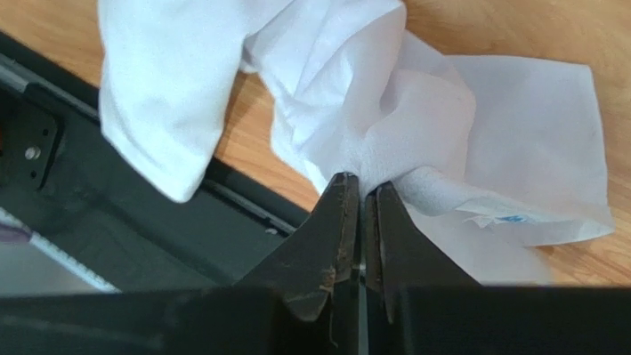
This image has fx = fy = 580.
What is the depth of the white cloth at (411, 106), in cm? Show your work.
True span ~ 34.0 cm
Endpoints: (101, 26), (603, 156)
Span in the image = sqrt((603 - 101)**2 + (156 - 26)**2) = 519 px
Distance = focal length * true span / span in the image = 580 * 34.0 / 519 = 38.0 cm
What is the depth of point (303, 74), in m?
0.353
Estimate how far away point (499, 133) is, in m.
0.348
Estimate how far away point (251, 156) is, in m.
0.425
